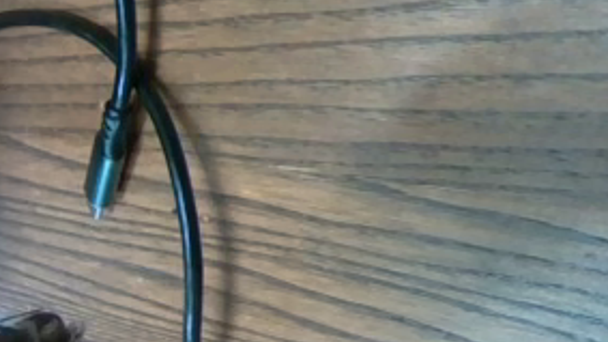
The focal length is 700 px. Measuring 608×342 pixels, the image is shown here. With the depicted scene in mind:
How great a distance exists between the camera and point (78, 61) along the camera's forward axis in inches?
8.72

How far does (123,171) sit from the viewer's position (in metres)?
0.226

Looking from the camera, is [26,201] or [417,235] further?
[26,201]

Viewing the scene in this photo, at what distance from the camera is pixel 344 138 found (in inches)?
7.03

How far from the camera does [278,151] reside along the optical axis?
19.1 cm

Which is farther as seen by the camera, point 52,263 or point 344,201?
point 52,263

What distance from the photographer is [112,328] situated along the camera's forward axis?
0.252 metres

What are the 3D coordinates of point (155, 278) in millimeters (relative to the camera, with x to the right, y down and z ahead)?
(-45, 33, 234)

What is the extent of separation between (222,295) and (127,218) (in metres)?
0.039

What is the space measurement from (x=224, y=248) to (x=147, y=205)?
0.029m

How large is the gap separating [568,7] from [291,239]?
3.91 inches

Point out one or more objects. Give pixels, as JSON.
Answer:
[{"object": "cable", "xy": [192, 278]}]

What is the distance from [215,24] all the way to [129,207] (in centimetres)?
7.0

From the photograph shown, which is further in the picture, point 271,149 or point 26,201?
point 26,201

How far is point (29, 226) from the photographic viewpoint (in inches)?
10.22

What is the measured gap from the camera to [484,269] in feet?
0.553

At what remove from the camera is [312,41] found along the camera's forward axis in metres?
0.175

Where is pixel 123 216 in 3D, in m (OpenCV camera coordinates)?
(-0.054, 0.013, 0.232)
